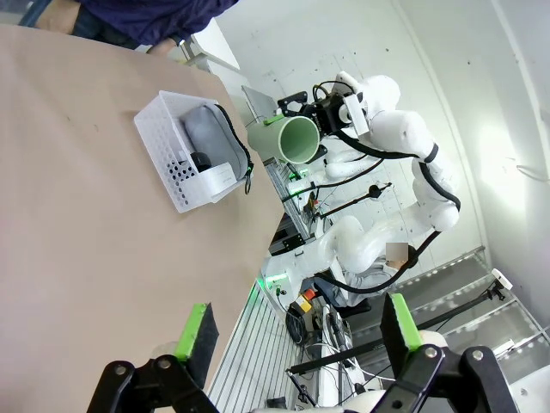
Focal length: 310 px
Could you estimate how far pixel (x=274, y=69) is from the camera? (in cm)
About 292.0 cm
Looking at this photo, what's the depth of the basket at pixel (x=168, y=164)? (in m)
About 0.509 m
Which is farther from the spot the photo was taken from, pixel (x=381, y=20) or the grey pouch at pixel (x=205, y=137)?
Pixel (x=381, y=20)
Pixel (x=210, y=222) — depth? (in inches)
About 24.9 in
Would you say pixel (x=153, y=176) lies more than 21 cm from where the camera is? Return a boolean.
True
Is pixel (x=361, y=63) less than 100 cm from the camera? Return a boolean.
False
